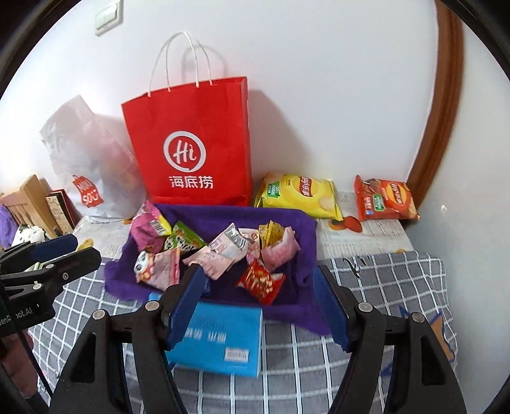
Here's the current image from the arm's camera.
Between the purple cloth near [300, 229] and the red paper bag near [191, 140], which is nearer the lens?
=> the red paper bag
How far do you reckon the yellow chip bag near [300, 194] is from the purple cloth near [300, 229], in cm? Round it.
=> around 9 cm
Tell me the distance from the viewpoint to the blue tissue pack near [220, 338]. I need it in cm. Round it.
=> around 19 cm
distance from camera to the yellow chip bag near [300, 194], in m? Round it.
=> around 0.41 m
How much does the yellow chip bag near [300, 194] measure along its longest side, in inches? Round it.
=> around 7 in
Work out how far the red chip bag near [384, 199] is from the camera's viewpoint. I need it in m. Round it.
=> around 0.41 m
